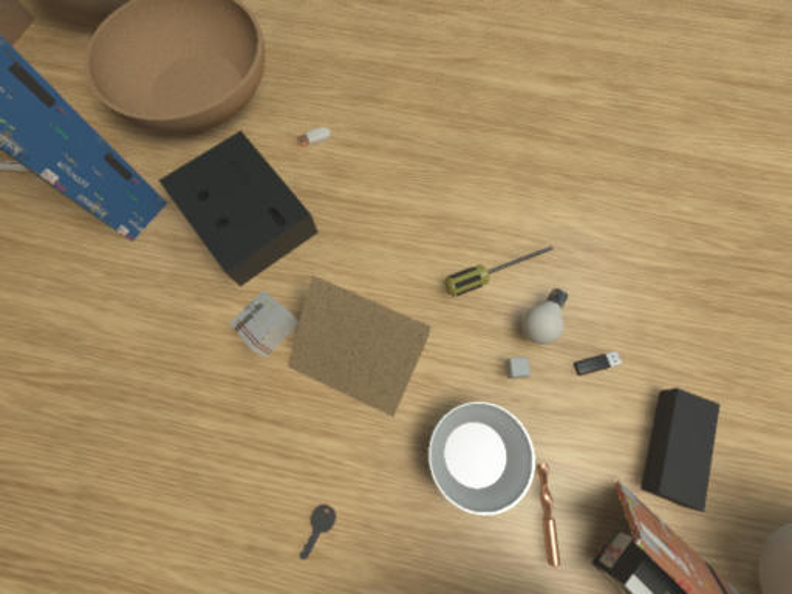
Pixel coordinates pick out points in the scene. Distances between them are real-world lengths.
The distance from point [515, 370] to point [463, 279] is 0.10 metres.
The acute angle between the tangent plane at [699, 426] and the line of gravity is 90 deg.
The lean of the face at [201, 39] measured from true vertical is 52 deg.
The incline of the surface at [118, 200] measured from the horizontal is 90 deg.
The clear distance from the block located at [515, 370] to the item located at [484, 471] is 0.04 metres.
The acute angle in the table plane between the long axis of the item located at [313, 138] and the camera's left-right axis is 21 deg.
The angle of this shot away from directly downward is 18 deg.
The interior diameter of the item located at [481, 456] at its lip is 0.08 metres.
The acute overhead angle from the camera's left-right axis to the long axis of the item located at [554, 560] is 89 deg.
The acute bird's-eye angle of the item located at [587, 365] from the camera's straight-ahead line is 76 deg.
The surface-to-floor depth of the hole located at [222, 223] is 0.01 metres.
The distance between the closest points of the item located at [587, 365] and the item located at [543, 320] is 0.03 metres.
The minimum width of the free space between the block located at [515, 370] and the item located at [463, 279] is 0.07 metres.
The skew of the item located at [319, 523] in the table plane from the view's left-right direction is 62 deg.
